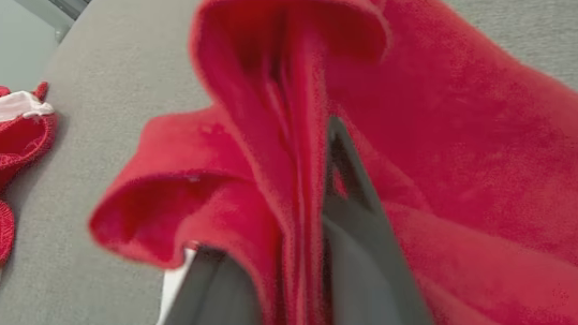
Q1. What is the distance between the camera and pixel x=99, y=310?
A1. 37.2 centimeters

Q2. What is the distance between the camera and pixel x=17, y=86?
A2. 101.8 centimeters

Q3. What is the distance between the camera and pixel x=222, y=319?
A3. 6.8 centimeters

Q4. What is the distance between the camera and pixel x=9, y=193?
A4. 53.3 centimeters

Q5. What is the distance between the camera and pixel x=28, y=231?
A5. 47.4 centimeters

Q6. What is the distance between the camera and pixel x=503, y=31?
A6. 26.4 centimeters

